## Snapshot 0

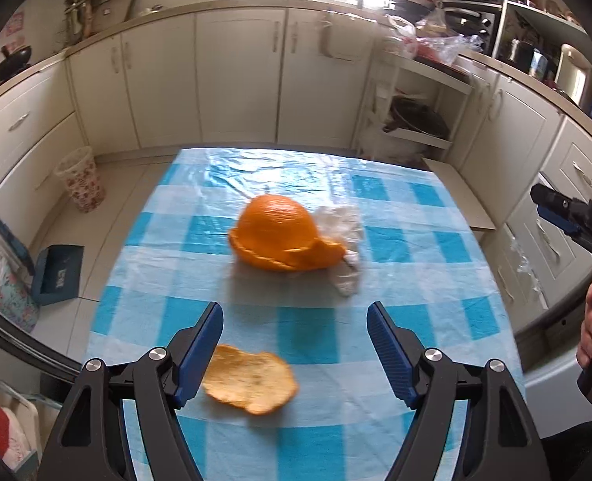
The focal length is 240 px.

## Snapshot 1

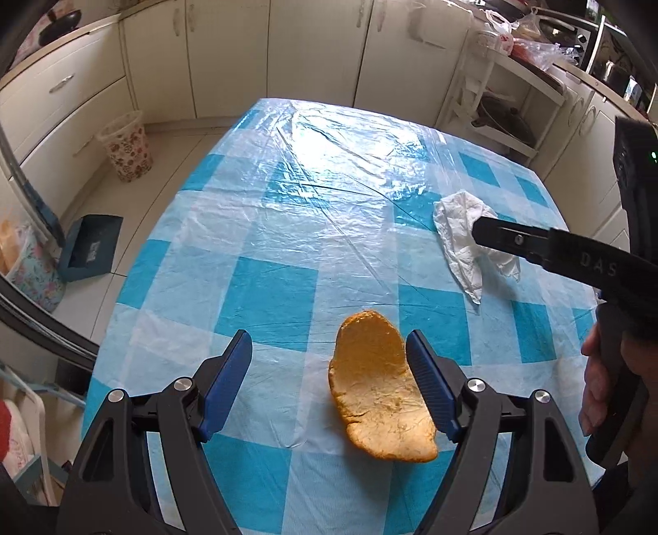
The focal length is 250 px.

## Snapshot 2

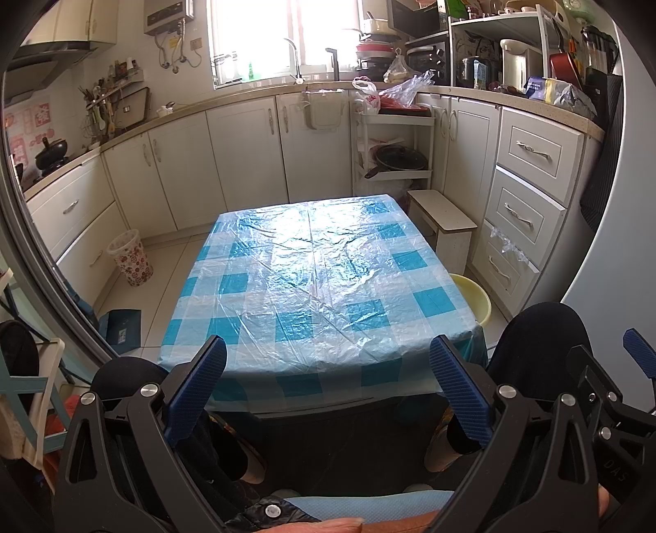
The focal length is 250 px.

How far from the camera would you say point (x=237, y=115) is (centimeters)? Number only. 104.5
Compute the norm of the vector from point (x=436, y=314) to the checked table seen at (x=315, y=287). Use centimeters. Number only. 19.9
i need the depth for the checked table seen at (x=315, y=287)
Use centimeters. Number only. 42.2
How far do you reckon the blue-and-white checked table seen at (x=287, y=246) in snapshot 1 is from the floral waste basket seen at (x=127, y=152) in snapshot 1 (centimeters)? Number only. 101.0
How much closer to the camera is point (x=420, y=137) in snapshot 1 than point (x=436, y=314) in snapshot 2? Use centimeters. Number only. 5.4
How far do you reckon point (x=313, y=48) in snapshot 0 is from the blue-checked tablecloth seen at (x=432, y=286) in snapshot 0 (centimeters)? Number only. 94.9
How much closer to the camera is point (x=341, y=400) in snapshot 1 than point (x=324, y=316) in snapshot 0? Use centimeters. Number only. 10.3
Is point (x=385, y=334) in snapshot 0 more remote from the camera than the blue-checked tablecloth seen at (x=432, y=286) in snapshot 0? nope
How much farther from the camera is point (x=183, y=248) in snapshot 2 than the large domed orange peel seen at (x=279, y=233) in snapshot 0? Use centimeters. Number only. 112.3
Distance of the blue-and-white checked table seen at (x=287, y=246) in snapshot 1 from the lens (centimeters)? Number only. 17.4
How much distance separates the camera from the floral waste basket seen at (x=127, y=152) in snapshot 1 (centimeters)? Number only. 68.0
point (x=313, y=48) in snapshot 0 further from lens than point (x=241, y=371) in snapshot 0 yep
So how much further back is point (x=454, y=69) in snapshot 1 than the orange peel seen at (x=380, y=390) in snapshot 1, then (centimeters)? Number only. 54.4
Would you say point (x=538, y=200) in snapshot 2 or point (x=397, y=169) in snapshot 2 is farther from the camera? point (x=397, y=169) in snapshot 2
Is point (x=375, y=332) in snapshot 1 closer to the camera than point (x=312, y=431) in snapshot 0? yep
